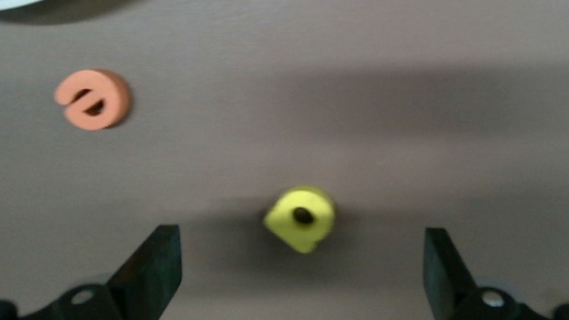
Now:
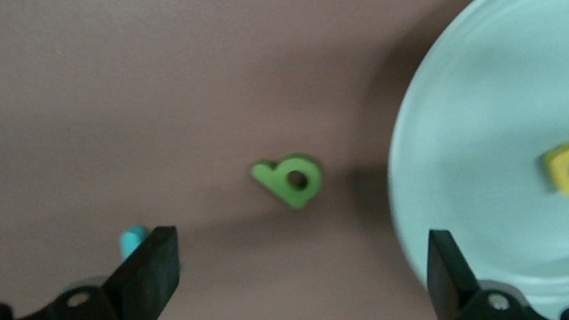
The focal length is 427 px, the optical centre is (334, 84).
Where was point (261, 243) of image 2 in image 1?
out of view
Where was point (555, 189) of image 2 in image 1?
out of view
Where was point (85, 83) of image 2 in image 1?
[397, 198]
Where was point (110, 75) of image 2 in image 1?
[426, 194]
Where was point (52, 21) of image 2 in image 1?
[380, 129]
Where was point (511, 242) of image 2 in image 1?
out of view
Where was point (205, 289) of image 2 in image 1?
out of view
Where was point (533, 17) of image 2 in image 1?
out of view
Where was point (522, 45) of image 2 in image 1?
out of view
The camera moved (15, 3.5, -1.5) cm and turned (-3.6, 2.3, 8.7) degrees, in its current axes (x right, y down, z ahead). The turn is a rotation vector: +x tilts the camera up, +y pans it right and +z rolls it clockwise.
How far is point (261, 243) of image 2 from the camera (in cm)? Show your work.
Same point in image 1: out of view, so can't triangulate
Depth ≈ 22.8 cm
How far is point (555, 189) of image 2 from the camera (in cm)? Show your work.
Same point in image 1: out of view, so can't triangulate
Depth ≈ 22.6 cm
